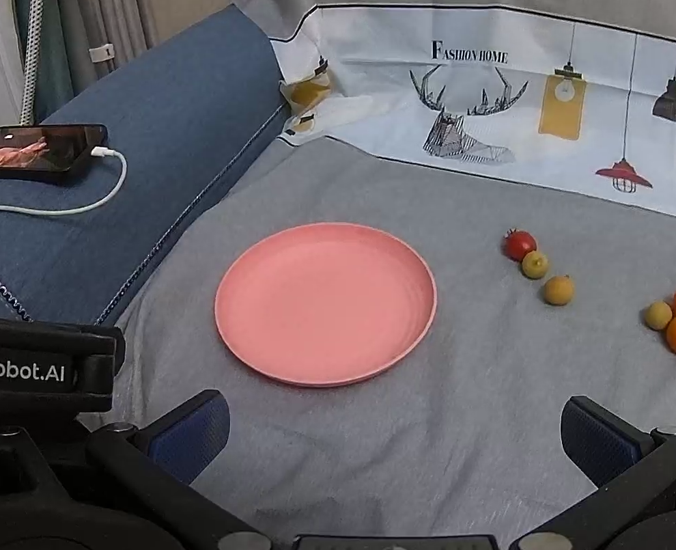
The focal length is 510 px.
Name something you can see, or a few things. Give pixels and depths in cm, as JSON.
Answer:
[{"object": "printed cloth strip", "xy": [606, 107], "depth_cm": 64.4}, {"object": "pink plate", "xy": [326, 305], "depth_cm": 47.2}, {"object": "yellowish fruit", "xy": [534, 264], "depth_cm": 48.1}, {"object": "brownish fruit", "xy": [558, 290], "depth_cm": 44.8}, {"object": "grey cloth", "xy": [470, 469], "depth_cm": 34.3}]

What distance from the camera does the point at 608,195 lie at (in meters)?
0.568

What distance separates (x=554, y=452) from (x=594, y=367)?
0.096 meters

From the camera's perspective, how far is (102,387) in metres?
0.138

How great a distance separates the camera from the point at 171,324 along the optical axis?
457mm

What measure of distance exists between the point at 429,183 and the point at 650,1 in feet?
1.418

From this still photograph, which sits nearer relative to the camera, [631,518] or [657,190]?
[631,518]

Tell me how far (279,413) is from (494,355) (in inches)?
7.33

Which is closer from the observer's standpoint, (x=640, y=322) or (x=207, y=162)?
(x=640, y=322)

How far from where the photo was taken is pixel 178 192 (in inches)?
20.93

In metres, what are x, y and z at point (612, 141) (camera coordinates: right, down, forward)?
(0.384, -0.192, 0.631)

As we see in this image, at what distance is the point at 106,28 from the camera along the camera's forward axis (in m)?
0.861

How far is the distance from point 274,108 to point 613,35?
0.506 metres

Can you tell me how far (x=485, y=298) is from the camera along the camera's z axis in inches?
18.51

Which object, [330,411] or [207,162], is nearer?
[330,411]

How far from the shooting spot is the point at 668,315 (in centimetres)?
40.6

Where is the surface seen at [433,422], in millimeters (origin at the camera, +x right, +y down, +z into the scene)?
(71, 113, 376)

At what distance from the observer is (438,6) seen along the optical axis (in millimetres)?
668
